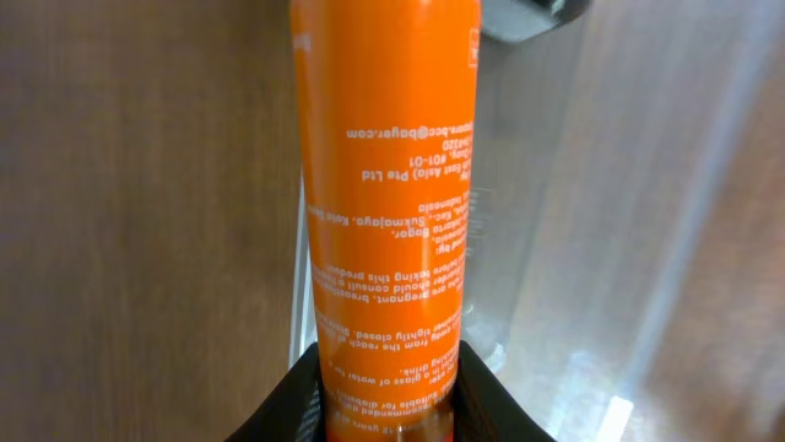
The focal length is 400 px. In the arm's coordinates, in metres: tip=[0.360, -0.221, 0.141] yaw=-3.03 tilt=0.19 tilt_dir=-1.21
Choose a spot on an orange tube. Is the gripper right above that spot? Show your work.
Orange tube: at (385, 50)
Where the gripper would land: (389, 363)
Offset right in the picture ≈ 0.000 m
Offset up in the picture ≈ 0.066 m
Picture right, in the arm's axes = (cos(yaw), sin(yaw)) = (cos(-3.03), sin(-3.03)) = (-0.994, -0.111)
Picture up, in the arm's axes = (-sin(yaw), cos(yaw)) = (0.111, -0.994)
Move = offset right · picture right + offset up · picture up = 0.000 · (-0.994, -0.111) + 0.066 · (0.111, -0.994) = (0.007, -0.066) m
Goal = tip + move = (0.360, -0.221) + (0.007, -0.066) = (0.367, -0.287) m
Length of the move = √(0.007² + (-0.066)²) = 0.066 m
Lined up (within 0.02 m)? 0.066 ≥ 0.02, so no
